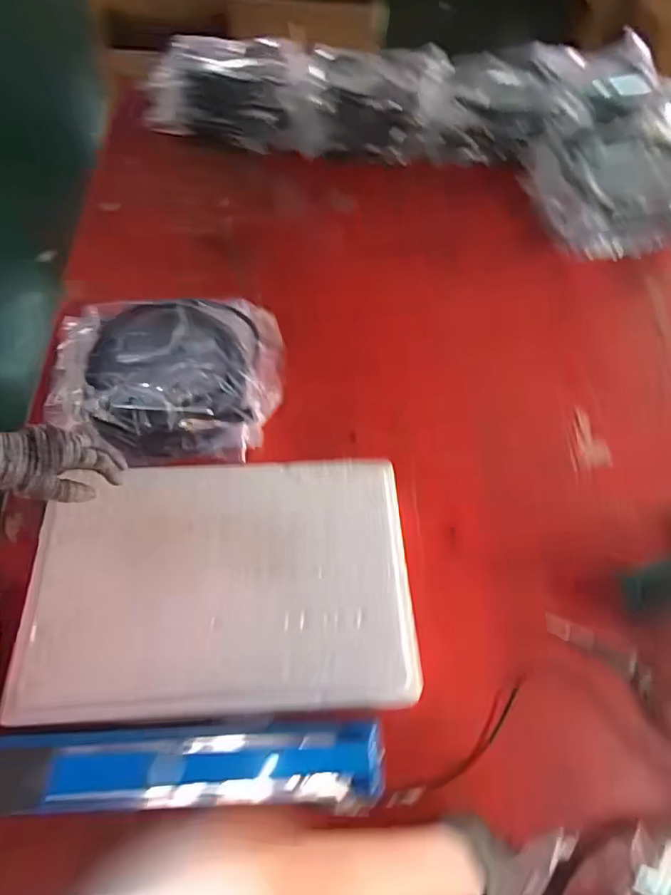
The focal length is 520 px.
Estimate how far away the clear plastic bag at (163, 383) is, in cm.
71.9
